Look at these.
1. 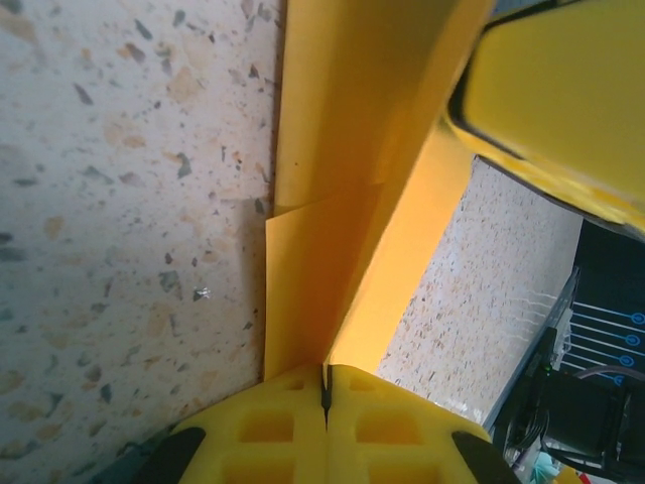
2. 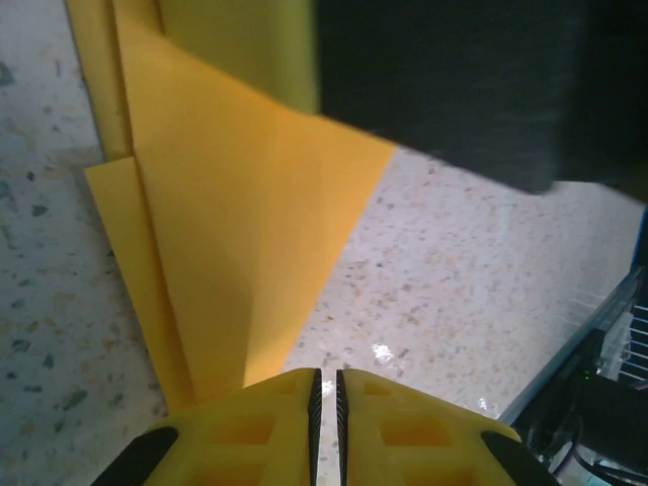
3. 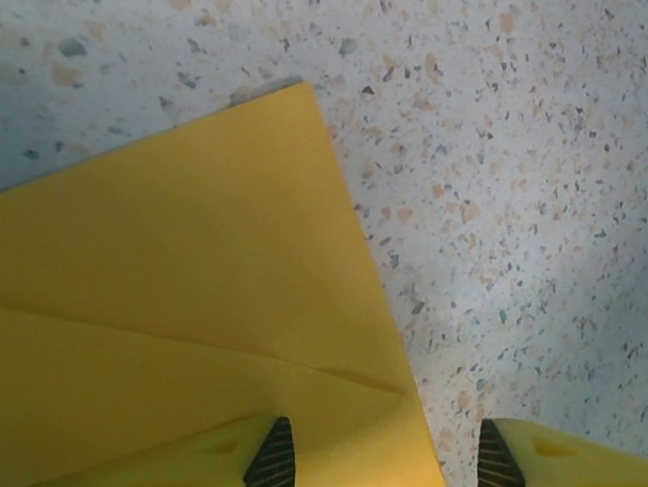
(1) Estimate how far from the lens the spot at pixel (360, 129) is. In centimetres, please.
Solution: 9.9 centimeters
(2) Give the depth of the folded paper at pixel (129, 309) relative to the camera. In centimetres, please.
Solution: 8.0 centimeters
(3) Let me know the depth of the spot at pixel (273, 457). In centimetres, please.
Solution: 8.3 centimeters
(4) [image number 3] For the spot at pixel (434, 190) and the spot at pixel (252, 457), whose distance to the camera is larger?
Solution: the spot at pixel (434, 190)
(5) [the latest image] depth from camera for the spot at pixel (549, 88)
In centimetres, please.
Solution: 12.6 centimeters
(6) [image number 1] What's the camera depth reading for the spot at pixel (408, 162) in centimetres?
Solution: 8.6 centimeters
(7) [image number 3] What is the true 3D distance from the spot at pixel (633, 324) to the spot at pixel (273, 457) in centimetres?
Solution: 12.5 centimeters
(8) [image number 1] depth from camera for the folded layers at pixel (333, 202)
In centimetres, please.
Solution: 8.5 centimeters
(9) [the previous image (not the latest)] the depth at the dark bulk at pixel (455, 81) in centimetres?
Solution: 4.9 centimeters
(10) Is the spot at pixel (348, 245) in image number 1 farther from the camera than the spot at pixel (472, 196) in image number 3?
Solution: no
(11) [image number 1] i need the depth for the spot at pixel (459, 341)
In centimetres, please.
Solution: 18.9 centimeters
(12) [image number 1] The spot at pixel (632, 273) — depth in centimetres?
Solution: 57.5 centimeters
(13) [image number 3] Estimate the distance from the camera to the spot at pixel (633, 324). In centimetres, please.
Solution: 15.9 centimeters
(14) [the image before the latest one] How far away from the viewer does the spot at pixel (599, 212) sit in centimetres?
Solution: 33.1 centimeters
